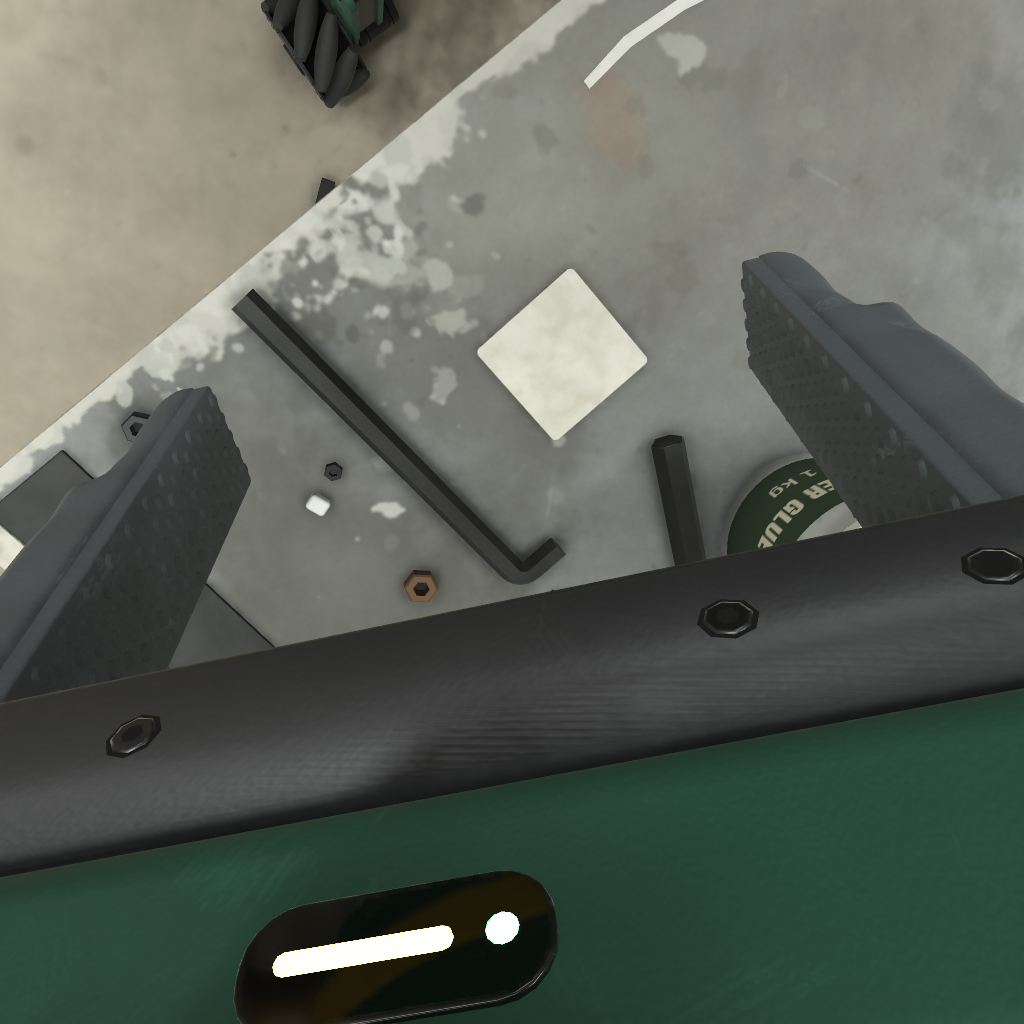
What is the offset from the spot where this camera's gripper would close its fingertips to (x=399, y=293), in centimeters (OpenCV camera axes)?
(-4.9, -8.0, 24.8)

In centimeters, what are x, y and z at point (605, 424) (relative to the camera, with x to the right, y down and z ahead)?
(5.1, -4.8, 47.5)

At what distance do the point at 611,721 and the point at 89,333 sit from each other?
3.784 feet

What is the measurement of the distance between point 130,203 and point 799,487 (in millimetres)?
894

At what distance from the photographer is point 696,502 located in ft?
1.647

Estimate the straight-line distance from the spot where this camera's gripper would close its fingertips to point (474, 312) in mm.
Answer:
268

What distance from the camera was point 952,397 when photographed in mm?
110

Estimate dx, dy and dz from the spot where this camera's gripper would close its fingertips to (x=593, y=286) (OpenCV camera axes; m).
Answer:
(0.048, -0.087, 0.263)

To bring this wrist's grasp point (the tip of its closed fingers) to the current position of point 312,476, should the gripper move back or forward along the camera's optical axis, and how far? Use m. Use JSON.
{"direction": "forward", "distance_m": 0.273}

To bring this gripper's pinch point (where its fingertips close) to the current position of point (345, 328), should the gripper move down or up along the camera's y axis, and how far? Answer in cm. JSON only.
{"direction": "up", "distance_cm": 6.3}

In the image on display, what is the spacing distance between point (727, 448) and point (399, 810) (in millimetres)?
455

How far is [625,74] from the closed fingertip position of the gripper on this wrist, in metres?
0.298

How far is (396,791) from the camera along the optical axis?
2.48 inches

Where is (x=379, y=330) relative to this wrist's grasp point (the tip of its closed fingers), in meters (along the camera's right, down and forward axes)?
(-0.060, -0.062, 0.252)

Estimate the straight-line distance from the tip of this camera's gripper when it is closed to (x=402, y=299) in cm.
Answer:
26.5

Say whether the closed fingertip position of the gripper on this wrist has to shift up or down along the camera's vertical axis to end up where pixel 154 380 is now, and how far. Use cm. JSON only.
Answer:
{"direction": "up", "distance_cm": 3.6}

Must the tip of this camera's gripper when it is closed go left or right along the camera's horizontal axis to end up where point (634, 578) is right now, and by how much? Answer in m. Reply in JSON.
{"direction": "right", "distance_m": 0.017}

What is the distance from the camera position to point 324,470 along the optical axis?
45.7cm

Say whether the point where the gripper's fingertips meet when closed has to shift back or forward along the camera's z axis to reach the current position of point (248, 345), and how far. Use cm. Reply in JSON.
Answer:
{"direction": "forward", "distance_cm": 24.4}

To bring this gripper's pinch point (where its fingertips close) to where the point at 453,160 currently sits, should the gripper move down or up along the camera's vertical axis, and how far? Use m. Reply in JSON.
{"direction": "up", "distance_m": 0.139}
